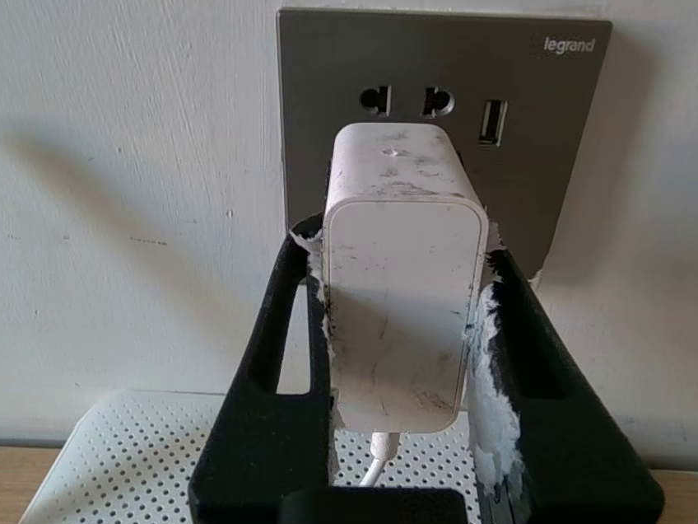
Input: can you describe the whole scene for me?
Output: a black two-fingered gripper with torn whitish padding has hold of a white power adapter in front of a grey outlet plate on a pale wall. a white cable comes out of the bottom of the adapter. below it there's a white surface full of small holes, with bits of wood showing at the sides.
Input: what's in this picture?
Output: a black gripper is holding a scuffed white charger up against a grey wall socket panel.
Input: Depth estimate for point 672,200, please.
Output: 0.189 m
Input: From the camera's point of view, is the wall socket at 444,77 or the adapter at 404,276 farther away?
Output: the wall socket
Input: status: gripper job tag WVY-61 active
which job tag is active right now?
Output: WVY-61
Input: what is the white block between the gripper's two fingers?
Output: a white power adapter
